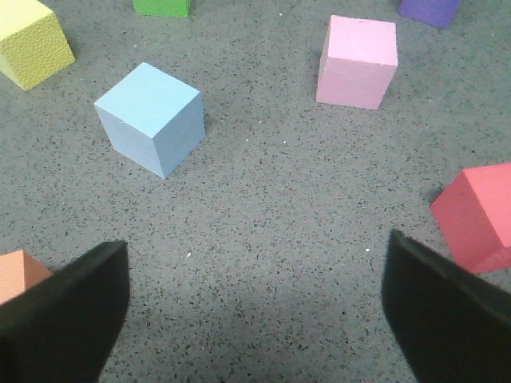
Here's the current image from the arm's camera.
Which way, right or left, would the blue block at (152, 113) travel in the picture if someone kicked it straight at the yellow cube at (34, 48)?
left
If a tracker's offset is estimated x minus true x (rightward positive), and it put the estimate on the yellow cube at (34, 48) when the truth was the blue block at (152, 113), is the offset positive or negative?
negative
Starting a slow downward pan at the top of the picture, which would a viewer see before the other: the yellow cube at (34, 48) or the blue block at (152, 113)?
the yellow cube
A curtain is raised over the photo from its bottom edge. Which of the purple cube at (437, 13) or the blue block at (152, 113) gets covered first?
the blue block
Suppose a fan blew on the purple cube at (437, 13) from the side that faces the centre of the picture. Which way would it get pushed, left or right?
right
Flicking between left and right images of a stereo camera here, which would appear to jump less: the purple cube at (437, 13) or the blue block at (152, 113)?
the purple cube
